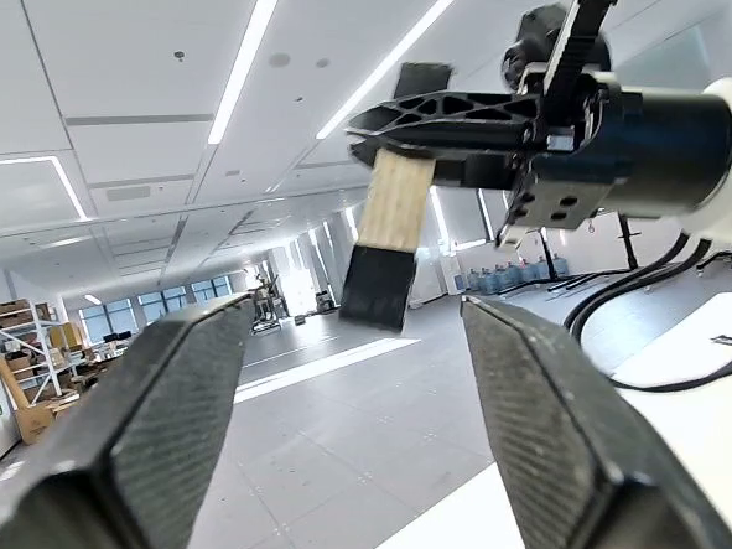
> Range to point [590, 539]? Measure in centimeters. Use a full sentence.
The depth of point [590, 539] is 4.7 centimeters.
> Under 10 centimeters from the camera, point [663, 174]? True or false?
false
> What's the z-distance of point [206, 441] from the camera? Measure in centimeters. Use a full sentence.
Relative to the camera, point [206, 441] sits at a depth of 7.2 centimeters.
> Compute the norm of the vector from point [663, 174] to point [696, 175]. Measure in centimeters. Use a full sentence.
The 3D distance between point [663, 174] and point [696, 175] comes to 1.5 centimeters.
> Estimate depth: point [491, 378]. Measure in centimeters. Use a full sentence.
The z-distance from the camera to point [491, 378] is 7.8 centimeters.
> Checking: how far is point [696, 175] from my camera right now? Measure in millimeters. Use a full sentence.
Relative to the camera, point [696, 175] sits at a depth of 162 millimeters.
